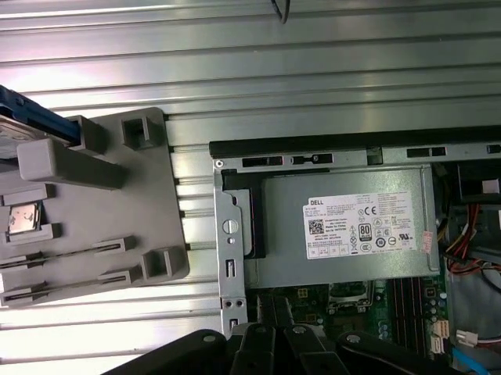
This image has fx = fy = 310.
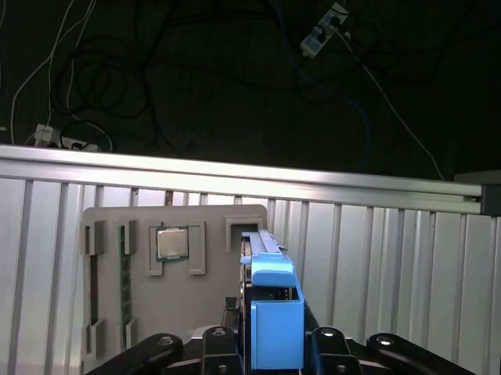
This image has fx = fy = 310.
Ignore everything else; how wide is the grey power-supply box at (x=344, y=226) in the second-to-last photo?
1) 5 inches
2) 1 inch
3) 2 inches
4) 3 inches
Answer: 4)
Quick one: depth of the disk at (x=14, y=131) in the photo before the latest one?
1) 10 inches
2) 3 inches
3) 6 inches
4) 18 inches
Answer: 1)
